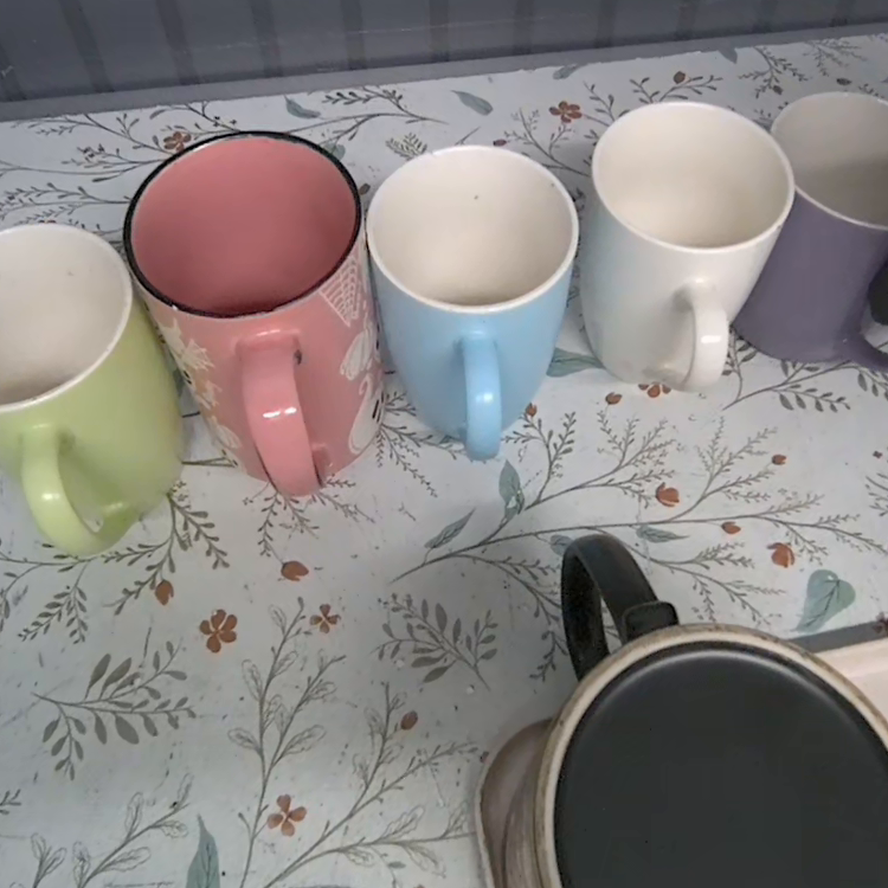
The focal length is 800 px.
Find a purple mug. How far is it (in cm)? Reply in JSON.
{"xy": [867, 153], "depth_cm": 37.6}
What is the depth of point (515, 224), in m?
0.346
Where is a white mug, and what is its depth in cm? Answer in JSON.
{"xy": [693, 178], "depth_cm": 35.8}
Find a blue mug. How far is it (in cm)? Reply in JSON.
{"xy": [473, 222], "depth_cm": 35.2}
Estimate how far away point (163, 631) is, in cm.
34.3
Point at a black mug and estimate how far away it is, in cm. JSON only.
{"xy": [716, 834], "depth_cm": 20.0}
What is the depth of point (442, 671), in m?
0.335
